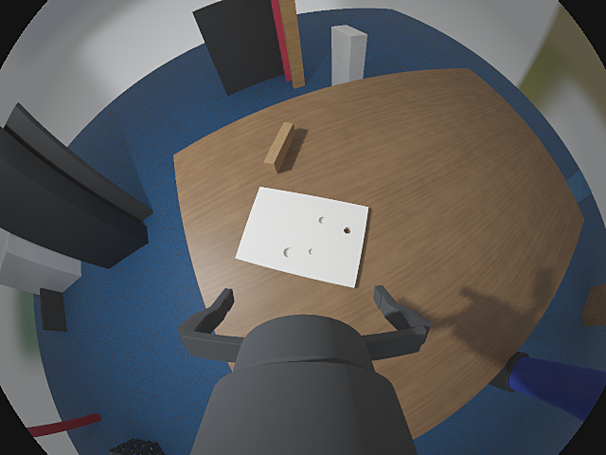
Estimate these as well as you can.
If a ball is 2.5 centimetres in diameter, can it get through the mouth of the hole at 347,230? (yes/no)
No.
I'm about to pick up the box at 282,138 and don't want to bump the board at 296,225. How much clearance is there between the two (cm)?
About 3.8 centimetres.
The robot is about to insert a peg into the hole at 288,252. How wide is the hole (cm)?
About 1.7 centimetres.
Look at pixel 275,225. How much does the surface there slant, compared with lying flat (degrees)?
About 0 degrees.
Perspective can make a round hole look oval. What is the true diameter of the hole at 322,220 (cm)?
About 1.3 centimetres.
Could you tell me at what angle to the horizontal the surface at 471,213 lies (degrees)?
About 0 degrees.
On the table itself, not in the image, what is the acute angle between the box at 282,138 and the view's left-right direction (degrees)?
About 72 degrees.
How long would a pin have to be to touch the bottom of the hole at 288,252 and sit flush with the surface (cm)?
About 0.6 centimetres.
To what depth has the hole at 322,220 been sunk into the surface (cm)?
About 0.5 centimetres.
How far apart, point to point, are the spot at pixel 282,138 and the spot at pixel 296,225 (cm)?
About 17.7 centimetres.
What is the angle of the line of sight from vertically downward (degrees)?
About 20 degrees.
